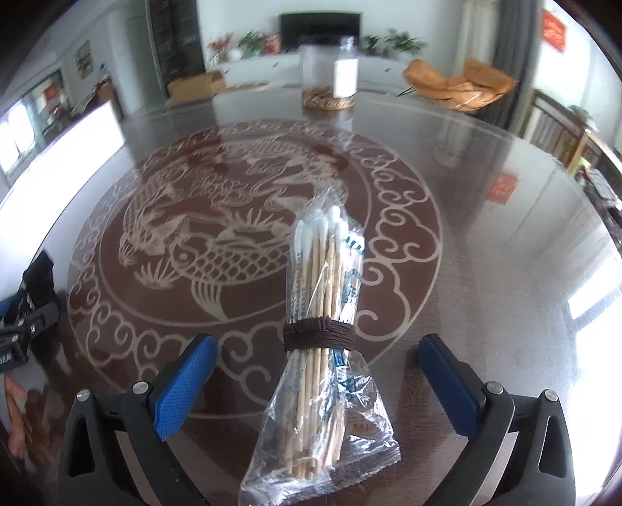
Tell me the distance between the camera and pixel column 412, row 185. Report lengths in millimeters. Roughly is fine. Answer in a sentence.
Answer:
The depth is 191 mm.
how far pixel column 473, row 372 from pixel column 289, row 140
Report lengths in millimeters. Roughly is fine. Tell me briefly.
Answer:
Somewhere around 262 mm.
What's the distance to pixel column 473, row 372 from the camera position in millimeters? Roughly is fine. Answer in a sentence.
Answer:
It's roughly 72 mm from the lens.
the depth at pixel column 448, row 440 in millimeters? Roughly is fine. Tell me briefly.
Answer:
Approximately 83 mm.
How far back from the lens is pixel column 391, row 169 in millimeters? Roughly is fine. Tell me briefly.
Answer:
Depth: 204 mm.
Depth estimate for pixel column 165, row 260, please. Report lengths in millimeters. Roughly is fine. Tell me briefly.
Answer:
Depth: 147 mm.
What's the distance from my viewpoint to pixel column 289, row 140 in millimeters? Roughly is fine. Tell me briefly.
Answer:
Maybe 238 mm.
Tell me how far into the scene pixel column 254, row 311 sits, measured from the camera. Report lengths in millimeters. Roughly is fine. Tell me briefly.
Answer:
About 127 mm from the camera.
